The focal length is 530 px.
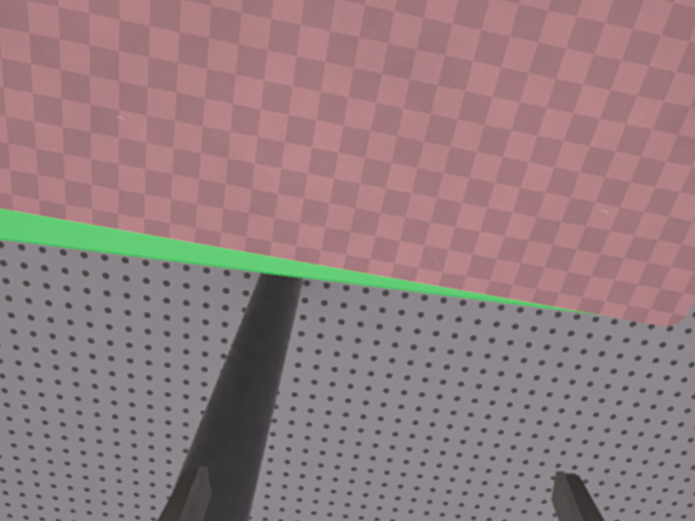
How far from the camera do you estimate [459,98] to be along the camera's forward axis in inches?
8.91

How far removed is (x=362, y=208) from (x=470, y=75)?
73 mm

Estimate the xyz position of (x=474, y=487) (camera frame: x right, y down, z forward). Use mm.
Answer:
(328, 587, 1368)

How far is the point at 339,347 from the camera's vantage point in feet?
3.951

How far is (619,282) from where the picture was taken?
10.21 inches

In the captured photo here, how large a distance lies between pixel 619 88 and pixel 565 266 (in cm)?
8.3

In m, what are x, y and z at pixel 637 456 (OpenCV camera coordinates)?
(0.723, 0.488, 1.313)

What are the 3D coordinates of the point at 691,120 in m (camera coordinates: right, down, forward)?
(0.148, -0.060, 0.227)

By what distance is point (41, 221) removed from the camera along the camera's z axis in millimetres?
256

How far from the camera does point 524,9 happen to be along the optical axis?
21.2cm

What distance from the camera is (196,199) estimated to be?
0.813 feet

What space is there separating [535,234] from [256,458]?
1.641ft

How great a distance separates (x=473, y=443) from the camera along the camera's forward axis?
1.309 meters

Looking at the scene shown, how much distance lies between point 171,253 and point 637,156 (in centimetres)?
21.9

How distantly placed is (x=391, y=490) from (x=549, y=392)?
47.8 cm

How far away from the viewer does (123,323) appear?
119.2 centimetres

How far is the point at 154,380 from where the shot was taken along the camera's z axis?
1253 millimetres

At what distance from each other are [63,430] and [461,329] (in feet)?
3.253
